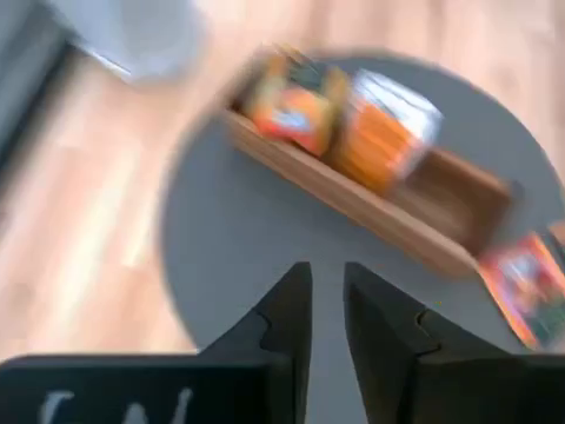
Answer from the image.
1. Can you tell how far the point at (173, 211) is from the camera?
35.1cm
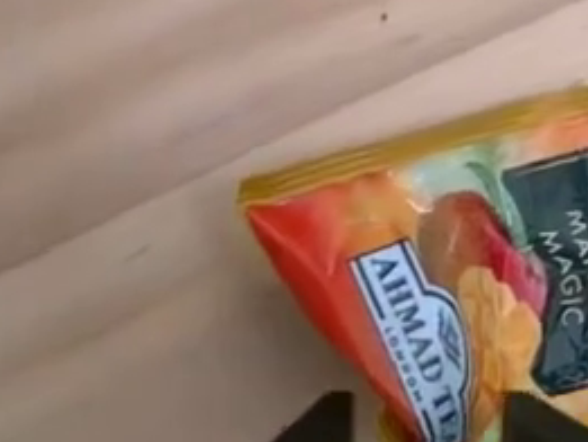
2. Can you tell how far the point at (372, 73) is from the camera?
12.0cm
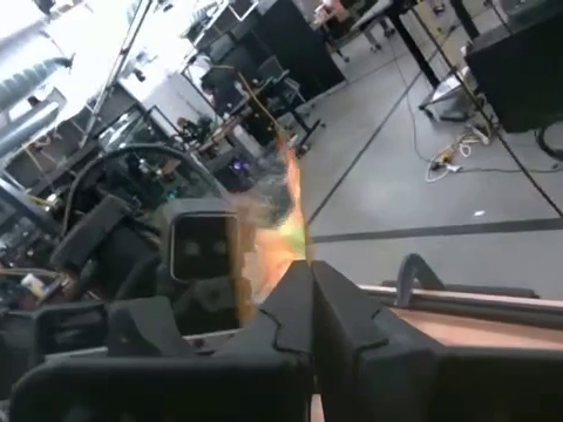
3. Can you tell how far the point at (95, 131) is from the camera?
515.8cm
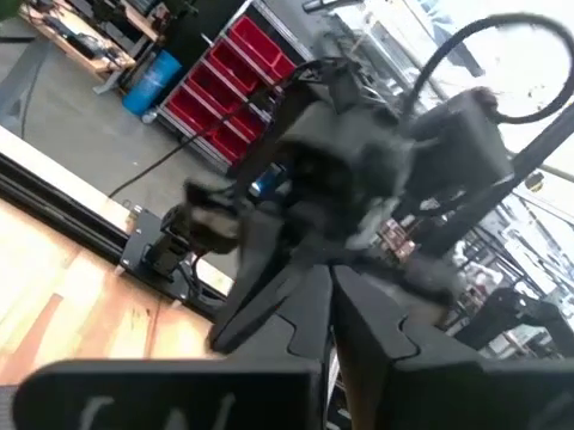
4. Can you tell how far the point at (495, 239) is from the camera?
465.8cm
